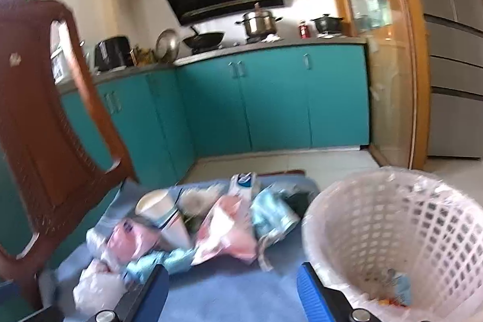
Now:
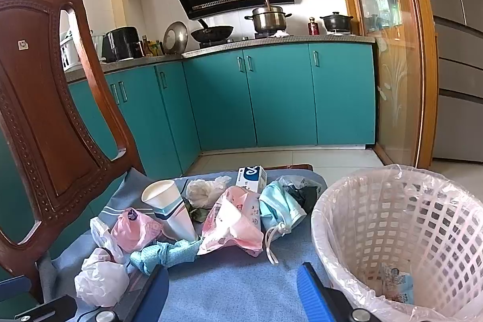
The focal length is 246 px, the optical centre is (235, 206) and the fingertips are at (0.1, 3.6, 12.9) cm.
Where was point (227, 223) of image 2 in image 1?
[220, 232]
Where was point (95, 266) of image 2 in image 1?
[93, 277]
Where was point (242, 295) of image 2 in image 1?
[237, 302]
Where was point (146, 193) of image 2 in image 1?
[141, 204]
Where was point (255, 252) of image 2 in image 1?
[248, 259]
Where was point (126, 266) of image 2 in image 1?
[123, 277]
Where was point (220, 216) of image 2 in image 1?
[213, 225]
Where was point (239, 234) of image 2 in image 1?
[232, 242]
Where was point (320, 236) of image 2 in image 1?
[313, 241]
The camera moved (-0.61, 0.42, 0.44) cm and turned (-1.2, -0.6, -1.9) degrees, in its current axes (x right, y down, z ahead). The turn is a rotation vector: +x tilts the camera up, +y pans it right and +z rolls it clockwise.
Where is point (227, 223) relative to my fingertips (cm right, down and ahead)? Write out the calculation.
Same point in image 1: (220, 232)
Lens distortion: small
Corrected for the turn = (220, 232) rotated by (1.2, 0.6, 1.9) degrees = (222, 226)
Parallax in x = 222 − 227 = -5 px, too small to triangulate
Depth by eye ≈ 27.6 cm
Right of the camera = (x − centre x) × depth ÷ focal length = (227 − 235) × 27.6 ÷ 246 = -0.9 cm
Down from the camera = (y − centre y) × depth ÷ focal length = (223 − 206) × 27.6 ÷ 246 = 1.9 cm
From the fingertips = (right, down, depth) − fingertips = (-0.9, 1.9, 27.6) − (0.1, 3.6, 12.9) = (-1.0, -1.7, 14.7) cm
Between the fingers? no
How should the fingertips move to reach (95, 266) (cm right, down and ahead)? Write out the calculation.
Same point in image 1: (93, 277)
Lens distortion: too large to triangulate
Depth by eye ≈ 25.3 cm
Right of the camera ≈ -16.7 cm
Down from the camera ≈ 7.2 cm
From the fingertips = (right, down, depth) − fingertips = (-16.7, 7.2, 25.3) − (0.1, 3.6, 12.9) = (-16.8, 3.6, 12.4) cm
Between the fingers? no
